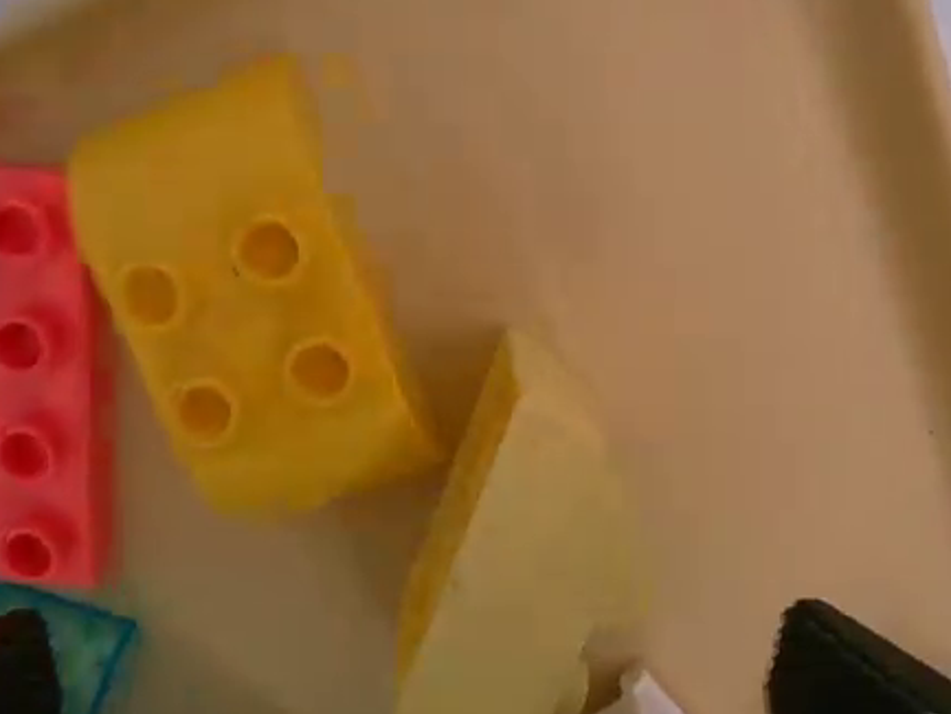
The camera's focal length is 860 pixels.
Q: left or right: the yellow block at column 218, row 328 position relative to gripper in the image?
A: left
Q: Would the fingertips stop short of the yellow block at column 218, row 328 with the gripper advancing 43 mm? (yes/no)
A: no
